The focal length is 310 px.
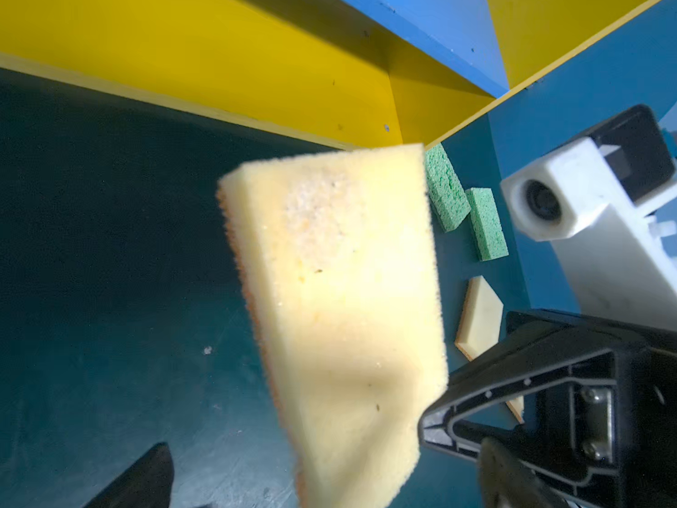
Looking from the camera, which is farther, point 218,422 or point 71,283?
point 218,422

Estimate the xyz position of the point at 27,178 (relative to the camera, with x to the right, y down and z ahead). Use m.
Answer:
(-0.189, -0.042, 0.180)

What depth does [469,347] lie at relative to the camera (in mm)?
412

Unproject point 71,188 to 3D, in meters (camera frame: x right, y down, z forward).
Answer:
(-0.172, -0.039, 0.192)

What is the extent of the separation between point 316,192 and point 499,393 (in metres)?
0.108

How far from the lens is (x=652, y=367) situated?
0.383ft

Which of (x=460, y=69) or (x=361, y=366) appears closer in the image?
(x=361, y=366)

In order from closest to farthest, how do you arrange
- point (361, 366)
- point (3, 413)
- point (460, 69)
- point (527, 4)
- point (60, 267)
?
point (361, 366) → point (3, 413) → point (60, 267) → point (460, 69) → point (527, 4)

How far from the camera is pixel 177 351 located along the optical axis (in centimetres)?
20.8

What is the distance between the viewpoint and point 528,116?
64.9 centimetres

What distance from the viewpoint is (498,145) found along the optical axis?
26.94 inches

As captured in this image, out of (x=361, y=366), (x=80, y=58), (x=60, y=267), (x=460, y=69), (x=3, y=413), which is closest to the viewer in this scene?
(x=361, y=366)

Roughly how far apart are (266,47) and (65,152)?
20.1 centimetres

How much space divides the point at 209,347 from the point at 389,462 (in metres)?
0.161

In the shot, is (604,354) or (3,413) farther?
(3,413)

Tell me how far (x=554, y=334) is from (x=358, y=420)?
9.6 centimetres

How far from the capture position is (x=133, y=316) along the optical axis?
0.644 feet

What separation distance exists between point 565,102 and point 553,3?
376mm

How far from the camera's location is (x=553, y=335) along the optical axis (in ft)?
0.445

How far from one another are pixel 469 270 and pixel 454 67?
0.975 feet

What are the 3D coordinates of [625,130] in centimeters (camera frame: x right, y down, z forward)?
(10.1, -4.0, 11.7)

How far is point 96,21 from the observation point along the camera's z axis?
0.217 meters

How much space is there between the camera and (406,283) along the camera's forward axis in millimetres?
111
